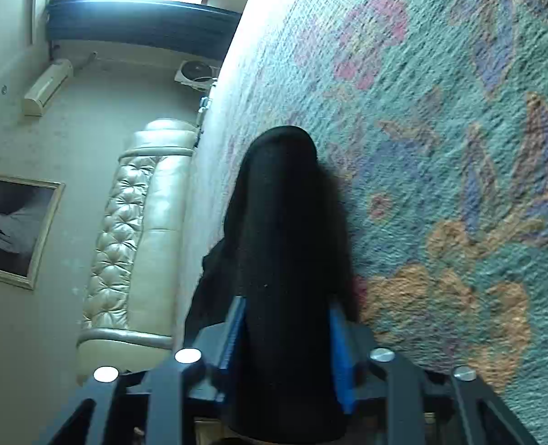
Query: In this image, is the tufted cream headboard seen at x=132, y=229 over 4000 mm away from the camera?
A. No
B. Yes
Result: A
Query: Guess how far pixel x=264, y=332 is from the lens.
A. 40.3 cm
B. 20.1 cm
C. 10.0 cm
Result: C
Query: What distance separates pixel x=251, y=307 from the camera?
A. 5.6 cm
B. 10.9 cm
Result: B
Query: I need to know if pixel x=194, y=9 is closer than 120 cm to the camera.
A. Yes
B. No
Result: B
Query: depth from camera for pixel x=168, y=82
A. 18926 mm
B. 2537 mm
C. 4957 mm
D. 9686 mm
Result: B
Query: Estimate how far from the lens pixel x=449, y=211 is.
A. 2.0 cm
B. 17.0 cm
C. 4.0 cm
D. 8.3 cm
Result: D
